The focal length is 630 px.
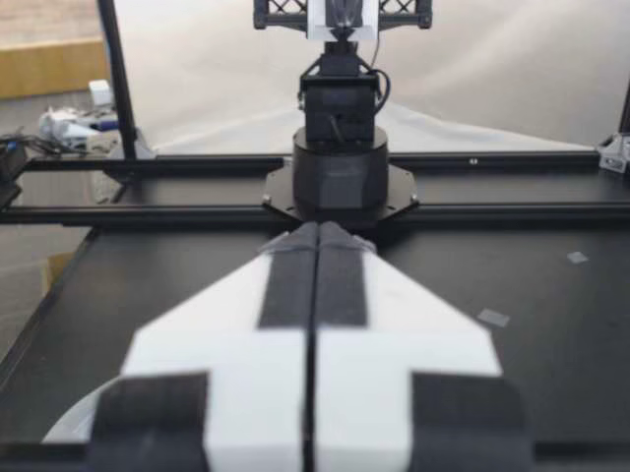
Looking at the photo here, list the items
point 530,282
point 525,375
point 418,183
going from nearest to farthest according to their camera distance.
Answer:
point 525,375, point 530,282, point 418,183

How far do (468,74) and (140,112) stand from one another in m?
0.54

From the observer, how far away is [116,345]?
0.61 metres

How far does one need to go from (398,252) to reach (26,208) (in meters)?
0.49

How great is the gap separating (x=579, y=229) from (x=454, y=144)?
313 mm

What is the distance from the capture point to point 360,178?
786mm

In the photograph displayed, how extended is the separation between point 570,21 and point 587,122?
0.553ft

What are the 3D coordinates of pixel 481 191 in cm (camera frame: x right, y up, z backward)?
(24.6, 7.9, -91.0)

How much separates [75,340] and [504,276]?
46.4cm

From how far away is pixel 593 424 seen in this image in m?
0.51

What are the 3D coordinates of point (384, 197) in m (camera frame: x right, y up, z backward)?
(0.096, 0.064, -0.831)

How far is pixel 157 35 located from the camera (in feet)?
2.96

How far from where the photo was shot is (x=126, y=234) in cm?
81.4

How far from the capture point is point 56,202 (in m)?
0.88

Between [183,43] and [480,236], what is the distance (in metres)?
0.51

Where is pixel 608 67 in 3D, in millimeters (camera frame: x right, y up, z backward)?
(475, 286, -1002)

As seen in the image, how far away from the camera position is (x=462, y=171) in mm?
979

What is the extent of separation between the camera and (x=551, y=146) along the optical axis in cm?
103.7

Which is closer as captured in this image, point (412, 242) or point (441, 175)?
point (412, 242)

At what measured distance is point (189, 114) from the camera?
97.6cm

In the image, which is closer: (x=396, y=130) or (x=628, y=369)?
(x=628, y=369)

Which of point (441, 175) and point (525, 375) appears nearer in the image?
point (525, 375)

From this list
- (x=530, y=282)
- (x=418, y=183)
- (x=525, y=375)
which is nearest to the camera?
(x=525, y=375)
